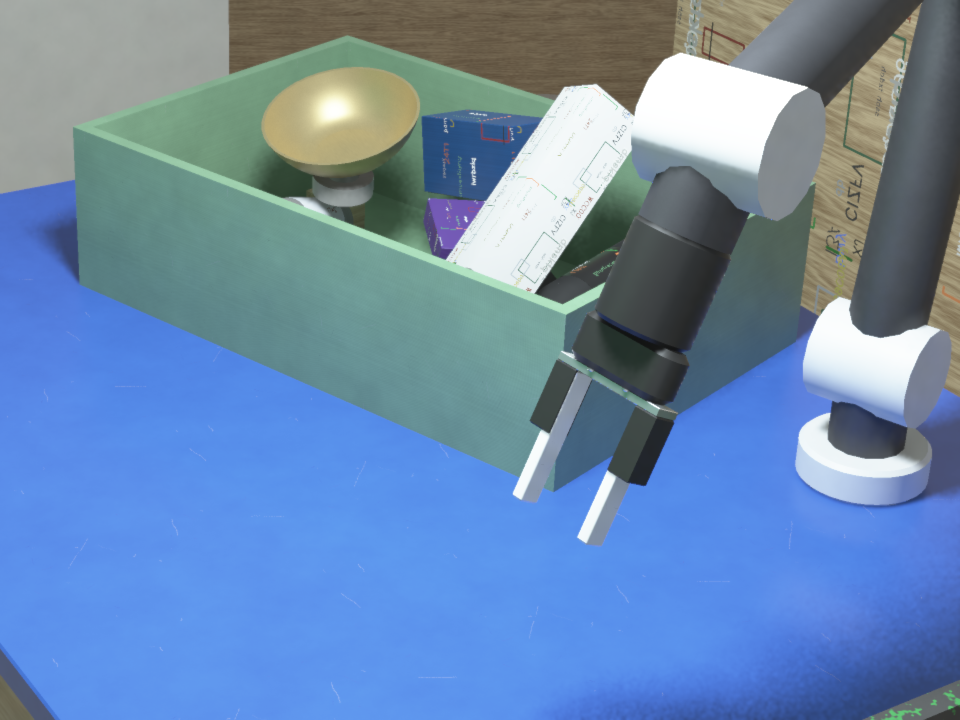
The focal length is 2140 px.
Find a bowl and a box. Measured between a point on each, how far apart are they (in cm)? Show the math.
Bowl: at (341, 121), depth ≈ 219.8 cm
Box: at (471, 150), depth ≈ 209.3 cm
Gap in the image plane ≈ 14.0 cm
Depth gap = 219.8 − 209.3 = 10.5 cm
Distance = √(gap in the image plane² + depth gap²) = √(14.0² + 10.5²) = 17.5 cm
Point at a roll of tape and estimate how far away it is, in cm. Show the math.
Pixel: (344, 189)
Edges: (313, 192), (372, 188)
Apparent span = √((372 − 313)² + (192 − 188)²) = 59 px
True span ≈ 5.9 cm
Depth = focal length × true span / apparent span = 2140 × 5.9 / 59 = 214.0 cm
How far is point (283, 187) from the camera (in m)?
2.342
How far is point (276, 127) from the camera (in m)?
2.161
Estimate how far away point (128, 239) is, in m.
2.087
